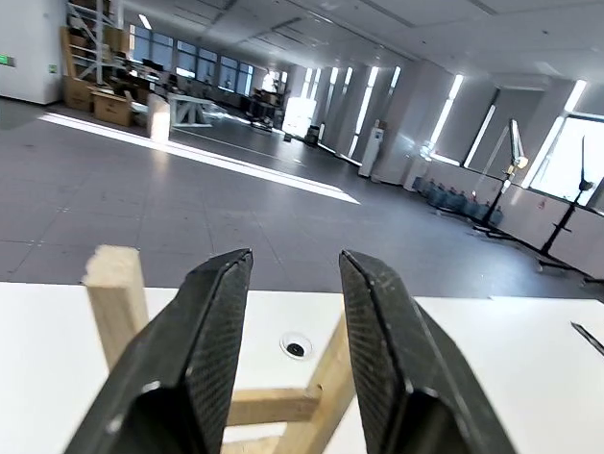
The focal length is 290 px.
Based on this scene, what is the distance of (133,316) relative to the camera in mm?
96

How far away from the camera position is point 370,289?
69 millimetres

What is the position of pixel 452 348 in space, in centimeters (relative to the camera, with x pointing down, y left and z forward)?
(2.6, -3.2, 6.1)

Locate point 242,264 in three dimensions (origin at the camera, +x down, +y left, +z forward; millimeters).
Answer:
(12, 18, 89)

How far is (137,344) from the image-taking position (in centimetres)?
5.9

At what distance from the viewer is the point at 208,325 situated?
60 millimetres

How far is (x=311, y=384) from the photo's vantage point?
0.502 feet

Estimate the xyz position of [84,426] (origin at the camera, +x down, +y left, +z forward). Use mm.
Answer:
(41, 45, 58)

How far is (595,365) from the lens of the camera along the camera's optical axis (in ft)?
2.129

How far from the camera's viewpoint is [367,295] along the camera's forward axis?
69mm

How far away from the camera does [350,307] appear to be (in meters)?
0.079

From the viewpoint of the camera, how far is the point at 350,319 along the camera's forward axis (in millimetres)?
78
